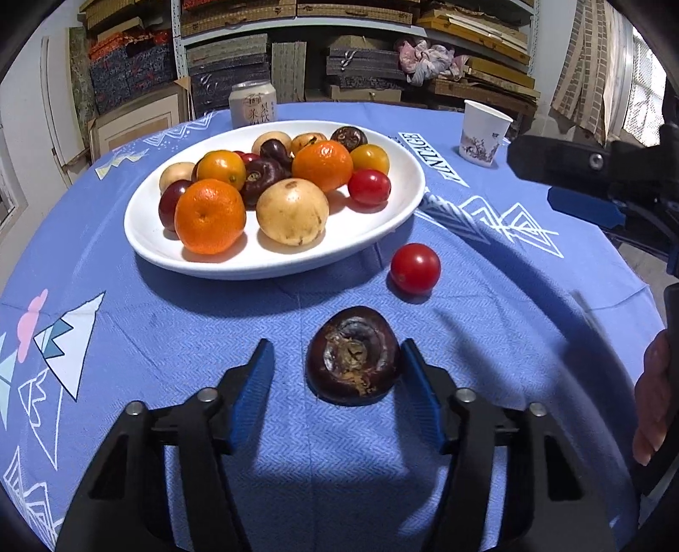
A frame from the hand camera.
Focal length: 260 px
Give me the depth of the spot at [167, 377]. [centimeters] Approximately 11.4 centimeters.
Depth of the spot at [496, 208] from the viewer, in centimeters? Approximately 22.6 centimeters.
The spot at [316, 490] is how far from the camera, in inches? Approximately 3.4 inches.
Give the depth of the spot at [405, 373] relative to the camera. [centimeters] Approximately 10.6 centimeters.
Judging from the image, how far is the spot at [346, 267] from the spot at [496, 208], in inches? Approximately 7.2 inches.
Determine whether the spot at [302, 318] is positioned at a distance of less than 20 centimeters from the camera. Yes.
